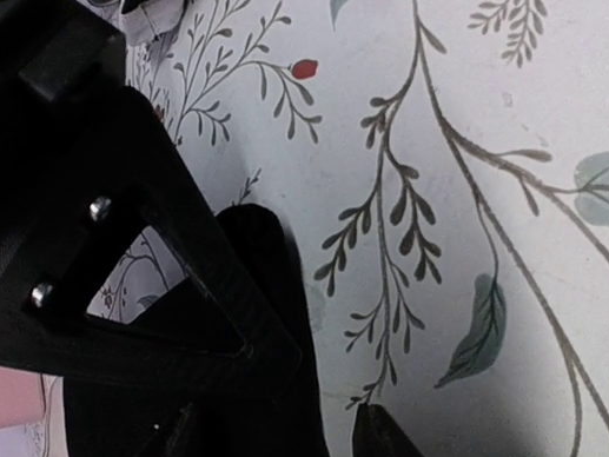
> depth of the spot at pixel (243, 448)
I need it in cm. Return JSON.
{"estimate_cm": 11.8}
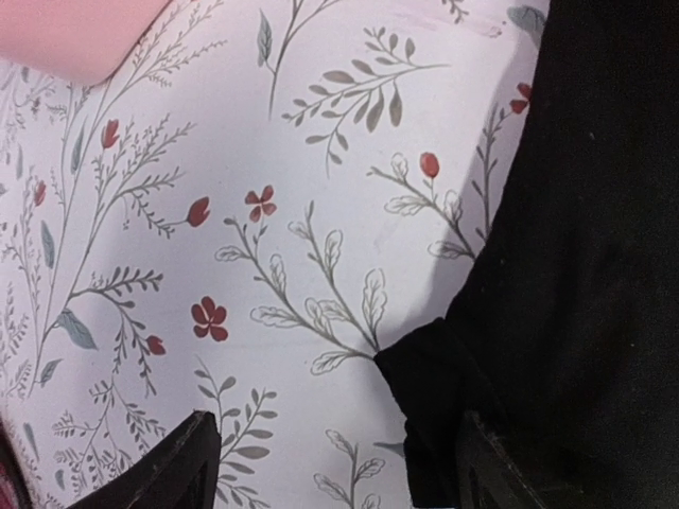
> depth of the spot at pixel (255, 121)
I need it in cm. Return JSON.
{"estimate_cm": 12.1}
